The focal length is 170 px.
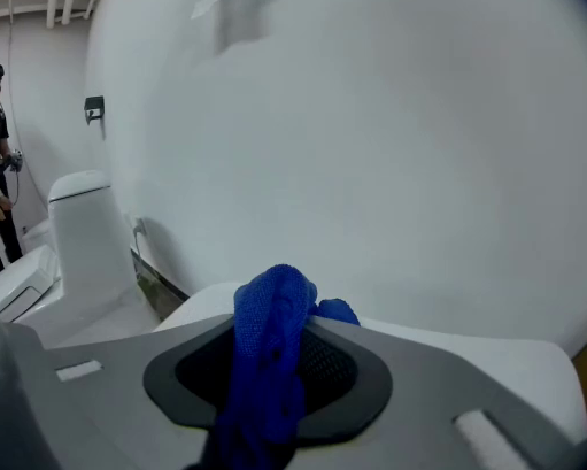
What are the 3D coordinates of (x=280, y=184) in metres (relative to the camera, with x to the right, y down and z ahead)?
(-0.018, -0.076, 0.252)

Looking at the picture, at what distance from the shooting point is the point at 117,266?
1.104 feet

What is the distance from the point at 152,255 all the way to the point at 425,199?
3.288ft

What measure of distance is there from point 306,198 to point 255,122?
138 mm

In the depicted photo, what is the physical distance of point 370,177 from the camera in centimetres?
19.6

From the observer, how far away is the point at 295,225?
0.887ft

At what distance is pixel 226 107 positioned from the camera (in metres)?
0.23

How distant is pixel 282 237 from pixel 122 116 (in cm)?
81.9

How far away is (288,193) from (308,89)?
0.475 feet

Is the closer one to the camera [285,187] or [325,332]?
[325,332]

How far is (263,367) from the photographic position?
0.08 meters

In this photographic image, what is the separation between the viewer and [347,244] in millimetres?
245

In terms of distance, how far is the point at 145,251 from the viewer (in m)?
0.73

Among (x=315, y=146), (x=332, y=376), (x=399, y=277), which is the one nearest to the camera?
(x=332, y=376)

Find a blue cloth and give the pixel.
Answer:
(261, 417)

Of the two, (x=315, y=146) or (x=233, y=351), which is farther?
(x=315, y=146)

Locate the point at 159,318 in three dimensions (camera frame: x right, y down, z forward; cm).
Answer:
(-52.9, 35.1, 54.4)

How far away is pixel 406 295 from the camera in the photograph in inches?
9.26
